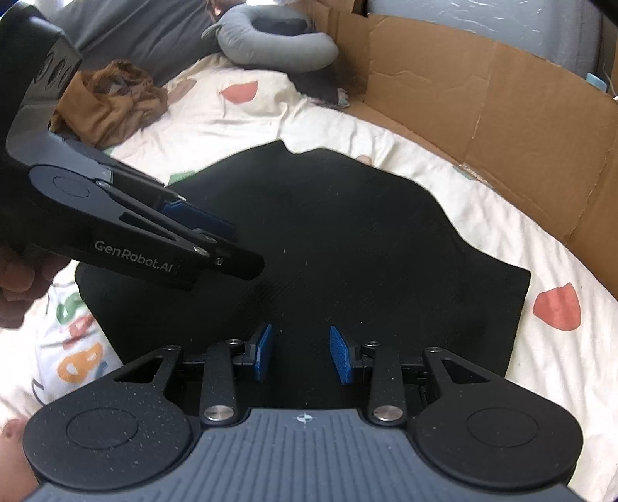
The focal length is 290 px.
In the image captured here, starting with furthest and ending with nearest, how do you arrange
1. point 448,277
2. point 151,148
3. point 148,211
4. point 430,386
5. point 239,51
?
point 239,51
point 151,148
point 448,277
point 148,211
point 430,386

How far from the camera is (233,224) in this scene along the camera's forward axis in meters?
0.22

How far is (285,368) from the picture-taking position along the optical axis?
14.1 centimetres

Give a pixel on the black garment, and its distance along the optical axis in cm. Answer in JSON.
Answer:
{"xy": [348, 240], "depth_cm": 20.0}

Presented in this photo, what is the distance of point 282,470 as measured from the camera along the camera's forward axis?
0.04 m

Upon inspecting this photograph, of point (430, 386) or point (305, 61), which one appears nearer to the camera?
point (430, 386)

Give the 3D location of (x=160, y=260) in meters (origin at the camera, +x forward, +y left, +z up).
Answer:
(0.104, 0.058, 0.001)

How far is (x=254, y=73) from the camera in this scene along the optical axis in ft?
1.48

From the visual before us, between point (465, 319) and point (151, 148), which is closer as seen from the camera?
point (465, 319)

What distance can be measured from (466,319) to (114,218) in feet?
0.66

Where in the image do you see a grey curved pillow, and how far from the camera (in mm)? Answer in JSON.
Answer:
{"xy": [269, 41], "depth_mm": 443}

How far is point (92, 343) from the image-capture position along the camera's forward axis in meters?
0.18

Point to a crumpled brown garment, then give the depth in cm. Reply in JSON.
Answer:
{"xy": [112, 103], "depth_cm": 38.7}

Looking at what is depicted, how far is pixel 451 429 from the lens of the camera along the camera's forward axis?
0.05 meters

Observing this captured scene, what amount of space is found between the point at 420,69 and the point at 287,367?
1.678 feet

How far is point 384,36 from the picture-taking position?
418mm

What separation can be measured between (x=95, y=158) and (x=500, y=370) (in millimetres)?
298

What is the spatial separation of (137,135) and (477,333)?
21.63 inches

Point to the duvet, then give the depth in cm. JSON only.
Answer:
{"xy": [522, 366], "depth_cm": 16.8}

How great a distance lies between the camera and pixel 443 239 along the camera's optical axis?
0.660 feet

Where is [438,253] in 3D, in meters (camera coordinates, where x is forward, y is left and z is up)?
(0.193, -0.094, 0.006)
